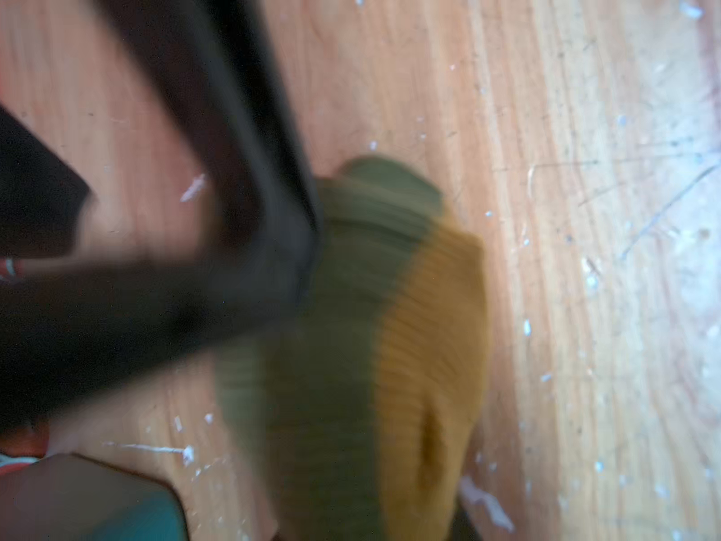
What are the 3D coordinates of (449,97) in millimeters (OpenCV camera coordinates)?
(31, -56, 102)

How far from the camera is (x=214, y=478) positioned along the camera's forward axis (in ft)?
0.255

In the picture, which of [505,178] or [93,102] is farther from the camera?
[93,102]

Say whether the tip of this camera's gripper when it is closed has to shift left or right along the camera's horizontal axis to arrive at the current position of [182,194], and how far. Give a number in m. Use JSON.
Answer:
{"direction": "left", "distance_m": 0.117}

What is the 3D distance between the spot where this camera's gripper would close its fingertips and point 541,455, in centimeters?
5.6

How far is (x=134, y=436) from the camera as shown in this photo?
0.906ft

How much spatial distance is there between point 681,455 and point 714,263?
48mm

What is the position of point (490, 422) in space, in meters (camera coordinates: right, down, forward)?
(0.046, 0.049, 0.105)

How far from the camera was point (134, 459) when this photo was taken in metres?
0.280

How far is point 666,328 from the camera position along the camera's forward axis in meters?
0.077

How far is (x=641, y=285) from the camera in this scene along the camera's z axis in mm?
79

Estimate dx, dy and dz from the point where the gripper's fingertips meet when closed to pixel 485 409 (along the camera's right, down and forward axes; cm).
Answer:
(4.1, -0.3, 1.0)

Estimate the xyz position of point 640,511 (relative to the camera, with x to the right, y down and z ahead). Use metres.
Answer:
(0.080, 0.064, 0.085)

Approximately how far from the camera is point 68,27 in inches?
10.74

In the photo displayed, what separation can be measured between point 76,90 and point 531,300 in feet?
1.273

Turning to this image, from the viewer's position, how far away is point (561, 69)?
0.274 ft

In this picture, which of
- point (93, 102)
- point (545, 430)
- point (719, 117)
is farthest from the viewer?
point (93, 102)

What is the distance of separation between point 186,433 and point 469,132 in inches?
9.97

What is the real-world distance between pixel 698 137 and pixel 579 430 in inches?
3.18

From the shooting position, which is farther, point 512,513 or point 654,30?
point 512,513

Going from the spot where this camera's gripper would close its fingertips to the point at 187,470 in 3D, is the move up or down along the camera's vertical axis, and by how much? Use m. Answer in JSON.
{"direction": "down", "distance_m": 0.087}

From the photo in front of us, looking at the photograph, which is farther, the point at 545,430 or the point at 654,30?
the point at 545,430

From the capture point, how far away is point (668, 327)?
7.7 cm

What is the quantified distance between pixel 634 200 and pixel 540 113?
3.4 centimetres

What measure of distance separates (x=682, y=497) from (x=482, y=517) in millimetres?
59

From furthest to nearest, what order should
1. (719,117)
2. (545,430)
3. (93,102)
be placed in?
1. (93,102)
2. (545,430)
3. (719,117)

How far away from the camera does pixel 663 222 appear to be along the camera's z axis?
7.5 cm
